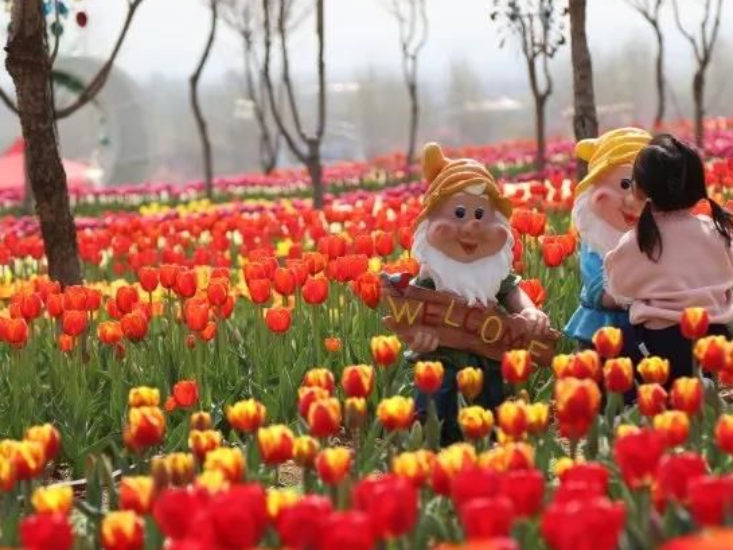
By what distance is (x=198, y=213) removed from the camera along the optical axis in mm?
16288

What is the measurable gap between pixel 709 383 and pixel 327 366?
1.87m

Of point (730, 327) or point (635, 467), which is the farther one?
point (730, 327)

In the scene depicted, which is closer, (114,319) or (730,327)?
(730,327)

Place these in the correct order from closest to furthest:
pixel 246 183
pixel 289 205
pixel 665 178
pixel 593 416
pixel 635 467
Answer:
pixel 635 467 → pixel 593 416 → pixel 665 178 → pixel 289 205 → pixel 246 183

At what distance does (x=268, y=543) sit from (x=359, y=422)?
81 centimetres

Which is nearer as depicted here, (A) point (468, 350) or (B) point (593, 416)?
(B) point (593, 416)

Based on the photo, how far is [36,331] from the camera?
19.7 ft

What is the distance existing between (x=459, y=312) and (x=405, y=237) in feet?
10.3

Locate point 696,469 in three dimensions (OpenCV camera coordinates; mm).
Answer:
(522, 309, 2229)

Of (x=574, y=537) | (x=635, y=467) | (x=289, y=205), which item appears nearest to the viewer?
(x=574, y=537)

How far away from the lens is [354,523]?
1.99 m

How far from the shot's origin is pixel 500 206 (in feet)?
15.0

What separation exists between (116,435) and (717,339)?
2.34 m

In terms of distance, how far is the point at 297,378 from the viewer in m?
4.94

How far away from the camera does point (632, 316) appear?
175 inches

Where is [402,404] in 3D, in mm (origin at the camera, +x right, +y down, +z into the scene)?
(76, 271, 2989)

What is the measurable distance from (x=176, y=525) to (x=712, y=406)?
1707 mm

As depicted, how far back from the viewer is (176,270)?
5756 mm

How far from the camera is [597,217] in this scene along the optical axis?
4799mm

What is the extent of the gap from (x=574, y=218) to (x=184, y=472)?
2.38m

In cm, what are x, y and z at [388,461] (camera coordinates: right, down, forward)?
(5, 47, 355)

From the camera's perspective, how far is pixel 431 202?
14.8ft
